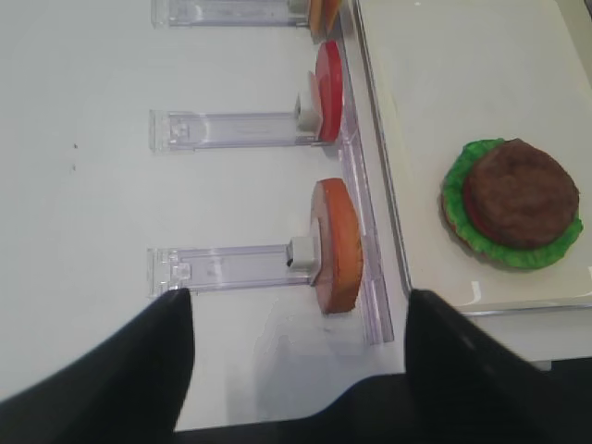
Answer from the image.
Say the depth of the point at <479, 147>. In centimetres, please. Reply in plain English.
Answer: The distance from the camera to the point at <479, 147> is 39.9 cm.
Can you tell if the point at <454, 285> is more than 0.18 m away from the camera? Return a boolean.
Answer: True
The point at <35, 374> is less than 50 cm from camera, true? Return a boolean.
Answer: True
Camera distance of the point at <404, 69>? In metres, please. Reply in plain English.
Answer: Looking through the camera, the point at <404, 69> is about 0.451 m away.
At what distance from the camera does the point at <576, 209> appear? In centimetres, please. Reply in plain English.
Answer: The range from the camera to the point at <576, 209> is 36.6 cm.
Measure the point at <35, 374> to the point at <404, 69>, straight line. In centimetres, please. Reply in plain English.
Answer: The 3D distance between the point at <35, 374> and the point at <404, 69> comes to 40.5 cm.
